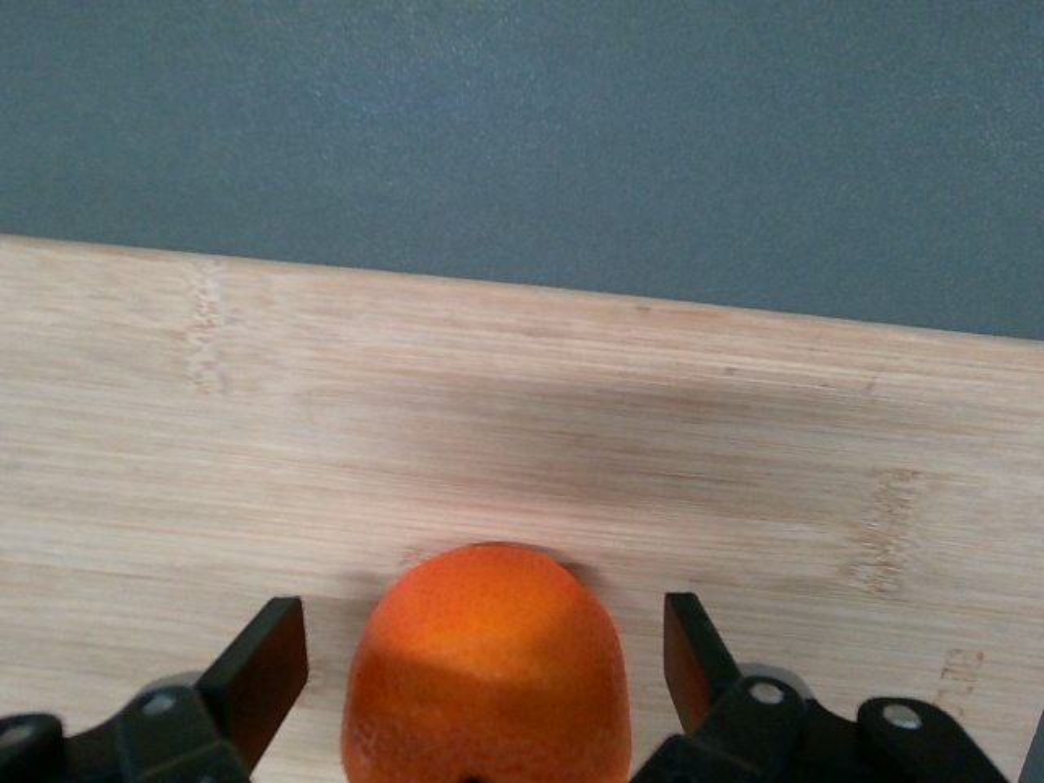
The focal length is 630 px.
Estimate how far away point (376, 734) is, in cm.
12.9
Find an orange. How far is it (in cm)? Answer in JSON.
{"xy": [486, 677], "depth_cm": 12.9}
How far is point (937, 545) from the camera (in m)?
0.167
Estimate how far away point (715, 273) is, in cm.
16.5
